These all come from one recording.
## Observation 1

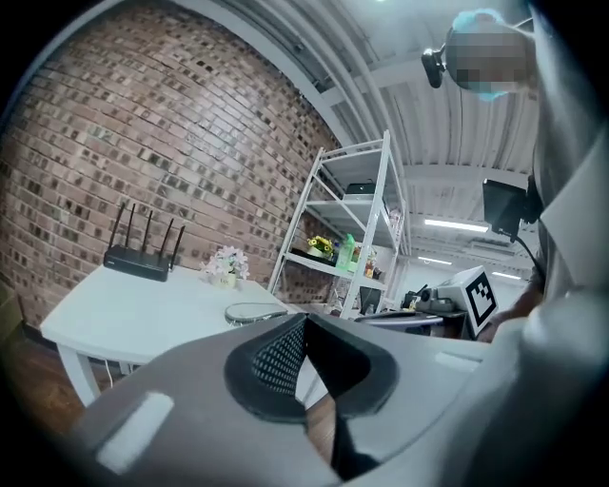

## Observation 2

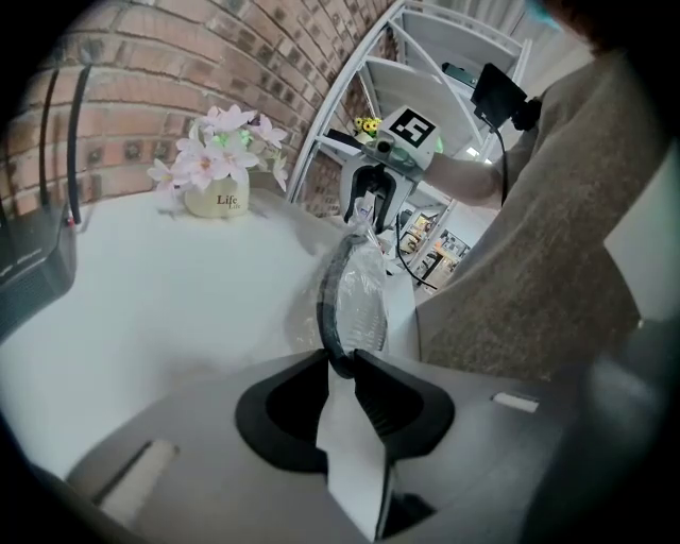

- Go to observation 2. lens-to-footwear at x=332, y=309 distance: 110 millimeters
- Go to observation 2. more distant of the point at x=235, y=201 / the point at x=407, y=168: the point at x=235, y=201
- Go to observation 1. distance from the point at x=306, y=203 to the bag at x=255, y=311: 855 millimeters
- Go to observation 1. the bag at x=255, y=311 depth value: 467 millimeters
